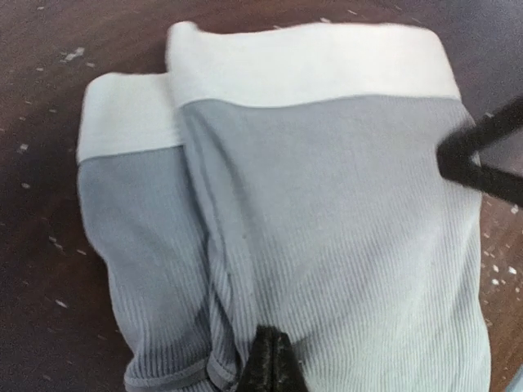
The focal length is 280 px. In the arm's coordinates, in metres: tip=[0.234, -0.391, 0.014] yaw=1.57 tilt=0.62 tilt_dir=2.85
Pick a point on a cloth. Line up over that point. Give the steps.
Cloth: at (344, 244)
Where the gripper would land: (271, 344)
Error right in the picture ≈ 0.027 m
Error up in the picture ≈ 0.038 m
Picture right, in the arm's axes = (cos(yaw), sin(yaw)) = (cos(1.57), sin(1.57)) = (0.001, 1.000)
Picture up, in the arm's axes = (-sin(yaw), cos(yaw)) = (-1.000, 0.001)
Move = error right · picture right + error up · picture up = 0.027 · (0.001, 1.000) + 0.038 · (-1.000, 0.001) = (-0.038, 0.027) m
New position = tip + move = (0.234, -0.391) + (-0.038, 0.027) = (0.196, -0.364) m
Distance to move = √((-0.038)² + 0.027²) = 0.047 m
Lined up before moving (within 0.02 m)? 0.047 ≥ 0.02, so no
